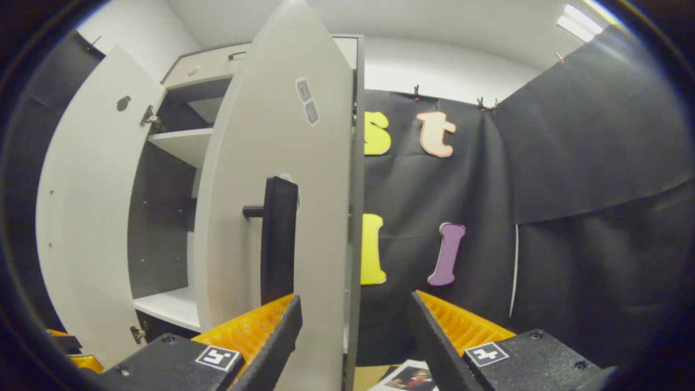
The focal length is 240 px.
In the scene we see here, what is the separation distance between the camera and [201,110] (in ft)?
1.807

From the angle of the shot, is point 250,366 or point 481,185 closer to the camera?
point 250,366

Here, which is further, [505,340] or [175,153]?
[175,153]

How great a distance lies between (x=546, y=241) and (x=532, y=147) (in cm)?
44.2

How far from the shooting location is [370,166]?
0.925 meters

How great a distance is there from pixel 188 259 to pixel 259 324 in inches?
27.27

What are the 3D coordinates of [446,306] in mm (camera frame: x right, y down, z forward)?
(57, 71, 111)

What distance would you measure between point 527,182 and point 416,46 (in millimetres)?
1179

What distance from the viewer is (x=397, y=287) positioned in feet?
2.667

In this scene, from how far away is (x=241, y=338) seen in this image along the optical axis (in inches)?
3.29

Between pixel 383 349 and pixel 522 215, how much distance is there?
34.06 inches

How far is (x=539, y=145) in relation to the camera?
697 millimetres

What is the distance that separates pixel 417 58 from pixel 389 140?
0.776 meters

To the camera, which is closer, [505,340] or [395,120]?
[505,340]

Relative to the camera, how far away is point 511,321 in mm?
713

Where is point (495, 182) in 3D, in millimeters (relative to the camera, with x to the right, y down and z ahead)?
(645, -72, 872)

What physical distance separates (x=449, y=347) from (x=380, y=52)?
155.0 cm

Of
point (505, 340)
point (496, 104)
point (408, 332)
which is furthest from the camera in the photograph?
point (496, 104)

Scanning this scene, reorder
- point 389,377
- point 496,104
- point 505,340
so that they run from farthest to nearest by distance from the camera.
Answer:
1. point 496,104
2. point 389,377
3. point 505,340

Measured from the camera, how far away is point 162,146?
437 millimetres

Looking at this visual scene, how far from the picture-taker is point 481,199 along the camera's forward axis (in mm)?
877

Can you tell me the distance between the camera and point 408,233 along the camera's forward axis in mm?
850

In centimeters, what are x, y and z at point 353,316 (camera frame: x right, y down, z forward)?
(0.9, 21.3, 32.1)
